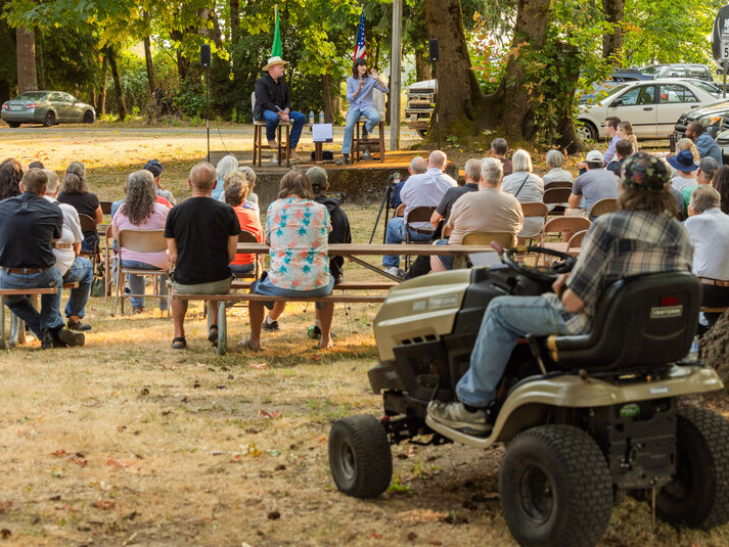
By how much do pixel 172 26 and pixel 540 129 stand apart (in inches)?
342

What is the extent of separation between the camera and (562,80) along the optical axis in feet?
70.8

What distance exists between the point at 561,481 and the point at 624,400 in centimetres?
39

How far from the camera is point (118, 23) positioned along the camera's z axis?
21.5 m

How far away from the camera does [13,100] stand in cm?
3512

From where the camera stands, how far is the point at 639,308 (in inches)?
158

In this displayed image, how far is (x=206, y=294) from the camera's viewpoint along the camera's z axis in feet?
27.3

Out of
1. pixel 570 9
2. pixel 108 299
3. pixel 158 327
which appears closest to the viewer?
pixel 158 327

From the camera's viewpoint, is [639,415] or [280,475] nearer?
[639,415]

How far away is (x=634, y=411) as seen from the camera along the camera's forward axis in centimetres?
420

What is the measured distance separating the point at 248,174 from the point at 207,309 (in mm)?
1431

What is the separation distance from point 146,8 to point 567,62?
28.6 feet

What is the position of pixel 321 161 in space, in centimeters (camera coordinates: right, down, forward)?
(-77, -203, 1907)

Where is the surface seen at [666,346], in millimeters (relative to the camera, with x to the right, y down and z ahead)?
(1186, 286, 4119)

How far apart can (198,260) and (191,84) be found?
107 ft

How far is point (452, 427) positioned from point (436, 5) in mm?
18143

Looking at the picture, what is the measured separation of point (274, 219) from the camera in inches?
319

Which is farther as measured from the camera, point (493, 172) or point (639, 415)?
point (493, 172)

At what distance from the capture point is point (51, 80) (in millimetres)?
46776

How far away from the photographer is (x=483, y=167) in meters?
9.30

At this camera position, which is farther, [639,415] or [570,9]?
[570,9]

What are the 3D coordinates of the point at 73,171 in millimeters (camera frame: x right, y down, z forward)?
(-3112, -1092, 11349)

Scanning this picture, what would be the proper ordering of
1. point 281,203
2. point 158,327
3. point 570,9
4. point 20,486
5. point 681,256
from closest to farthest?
point 681,256 → point 20,486 → point 281,203 → point 158,327 → point 570,9
